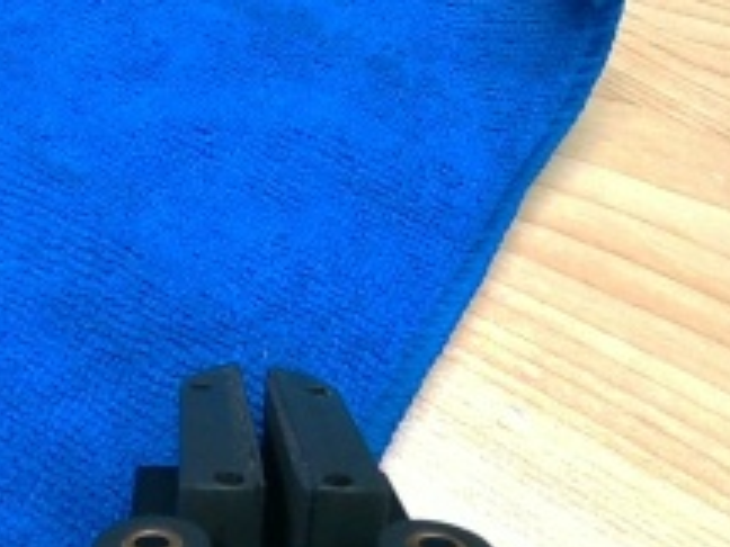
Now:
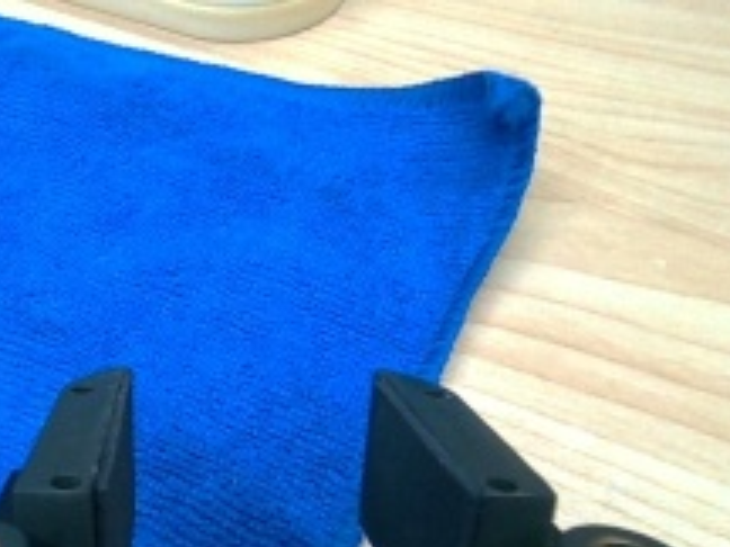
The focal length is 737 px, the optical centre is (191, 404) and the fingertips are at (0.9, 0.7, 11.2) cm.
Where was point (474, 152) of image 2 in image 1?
[542, 35]
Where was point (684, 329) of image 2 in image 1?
out of view
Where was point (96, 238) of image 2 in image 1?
[119, 84]
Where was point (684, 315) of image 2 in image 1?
out of view
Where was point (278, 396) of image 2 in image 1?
[315, 271]
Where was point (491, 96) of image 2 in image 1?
out of view
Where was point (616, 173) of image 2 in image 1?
[683, 79]
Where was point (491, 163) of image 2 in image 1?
[560, 48]
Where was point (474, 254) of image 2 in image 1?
[532, 145]
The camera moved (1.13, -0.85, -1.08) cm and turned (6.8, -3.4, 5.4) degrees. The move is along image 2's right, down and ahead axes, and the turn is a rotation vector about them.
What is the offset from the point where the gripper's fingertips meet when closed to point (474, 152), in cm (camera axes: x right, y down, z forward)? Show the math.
Match in image 1: (542, 35)
Lens distortion: small
With the camera's turn undone = (542, 35) rotated by (-6.8, 3.4, -5.4) degrees = (545, 98)
Disparity in x = 545 - 474 = 71 px
Pixels from centre = 545 - 191 = 354 px
Depth = (focal length * move right - pixels from centre * move ahead) / disparity = (737 * 1.13 - 354 * (-1.08)) / 71 = (832.81 - (-382.32)) / 71 = 1215.13 / 71 = 17.1 cm
Right of the camera = (x - centre x) * depth / focal length = (474 - 191) * 17.1 / 737 = 6.6 cm
Down from the camera = (y - centre y) * depth / focal length = (152 - 404) * 17.1 / 737 = -5.8 cm
From the fingertips = (right, down, depth) - fingertips = (6.6, -5.8, 17.1) - (0.9, 0.7, 11.2) = (5.7, -6.5, 5.9) cm
Is that point where the fingertips would close? no
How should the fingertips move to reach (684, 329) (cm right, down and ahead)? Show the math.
Match in image 1: out of view, so can't triangulate
Estimated depth ≈ 15.0 cm
Right of the camera = (x - centre x) * depth / focal length = (684 - 191) * 15.0 / 737 = 10.0 cm
Down from the camera = (y - centre y) * depth / focal length = (329 - 404) * 15.0 / 737 = -1.5 cm
From the fingertips = (right, down, depth) - fingertips = (10.0, -1.5, 15.0) - (0.9, 0.7, 11.2) = (9.1, -2.2, 3.8) cm
Is that point where the fingertips would close? no
